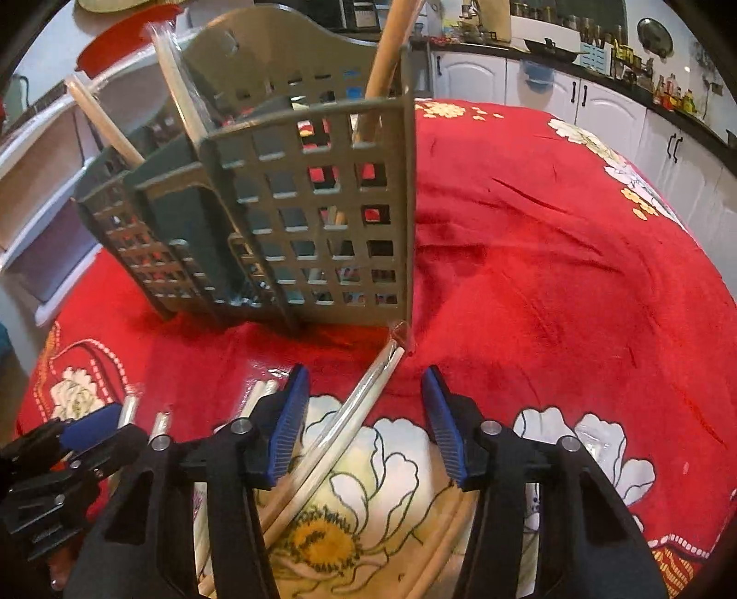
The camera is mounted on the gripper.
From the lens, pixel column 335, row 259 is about 0.104 metres away.
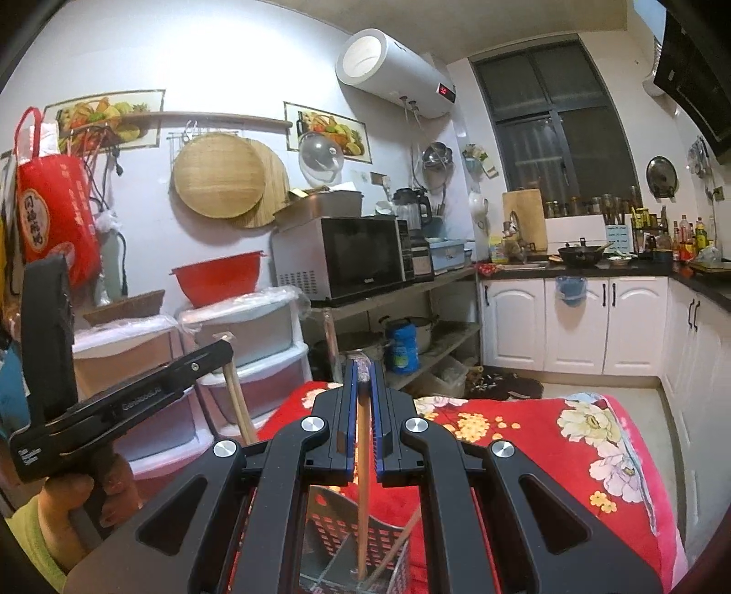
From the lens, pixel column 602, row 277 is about 1.099 metres away.
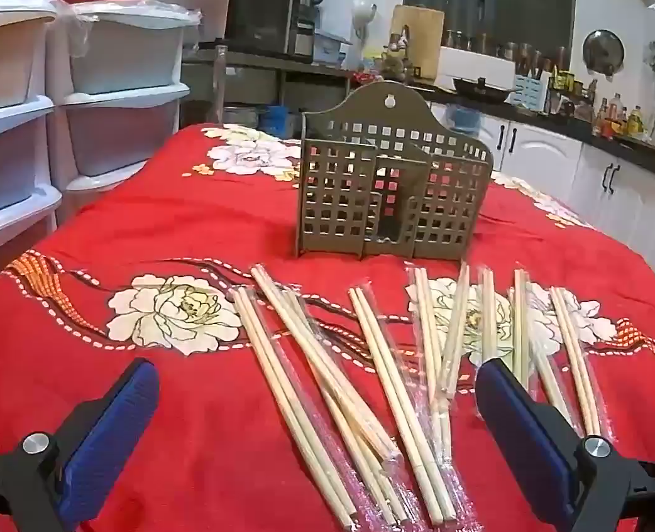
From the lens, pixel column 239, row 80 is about 1.552 metres away.
